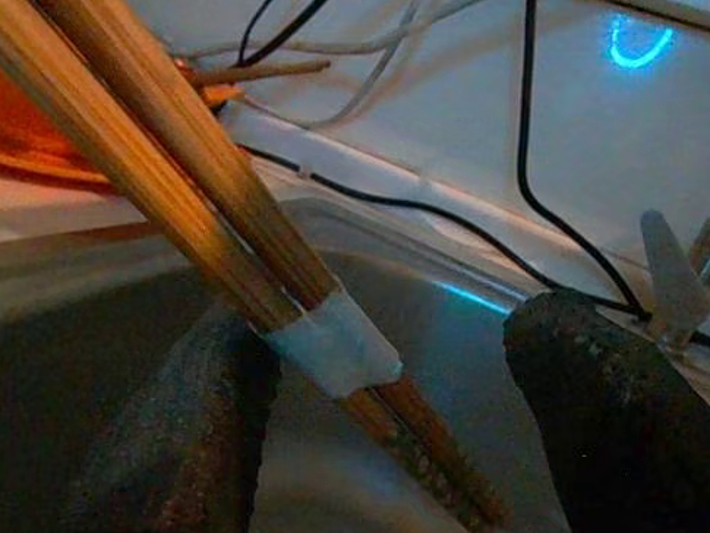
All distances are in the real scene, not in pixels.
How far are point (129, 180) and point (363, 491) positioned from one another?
0.365 meters

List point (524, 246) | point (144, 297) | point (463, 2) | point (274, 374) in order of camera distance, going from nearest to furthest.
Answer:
point (274, 374), point (144, 297), point (463, 2), point (524, 246)

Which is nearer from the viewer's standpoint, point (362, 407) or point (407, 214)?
point (362, 407)

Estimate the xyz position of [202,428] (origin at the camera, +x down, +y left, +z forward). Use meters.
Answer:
(0.018, 0.017, 0.065)

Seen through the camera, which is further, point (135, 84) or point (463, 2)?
point (463, 2)

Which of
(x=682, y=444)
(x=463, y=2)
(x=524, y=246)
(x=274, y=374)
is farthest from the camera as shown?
(x=524, y=246)

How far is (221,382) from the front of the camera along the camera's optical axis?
0.073m

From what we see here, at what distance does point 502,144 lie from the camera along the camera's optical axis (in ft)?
1.419

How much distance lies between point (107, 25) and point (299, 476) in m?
0.362

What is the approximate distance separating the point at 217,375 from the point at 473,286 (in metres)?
0.320

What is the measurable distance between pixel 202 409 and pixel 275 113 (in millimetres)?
465

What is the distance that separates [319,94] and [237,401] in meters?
0.439

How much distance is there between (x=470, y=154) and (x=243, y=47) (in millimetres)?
203

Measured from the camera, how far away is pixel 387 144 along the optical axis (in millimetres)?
472

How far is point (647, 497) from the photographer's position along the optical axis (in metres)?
0.065

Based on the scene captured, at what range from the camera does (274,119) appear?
50.5cm

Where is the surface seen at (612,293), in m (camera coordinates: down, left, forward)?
(0.019, -0.181, 0.409)

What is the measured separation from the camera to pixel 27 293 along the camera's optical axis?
20.0cm

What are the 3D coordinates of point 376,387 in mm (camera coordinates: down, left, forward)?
(20, -4, 97)

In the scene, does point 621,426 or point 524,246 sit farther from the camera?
point 524,246

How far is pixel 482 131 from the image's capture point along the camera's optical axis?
437mm

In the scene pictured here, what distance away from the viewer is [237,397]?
0.244 ft

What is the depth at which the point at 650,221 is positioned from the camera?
0.335 meters
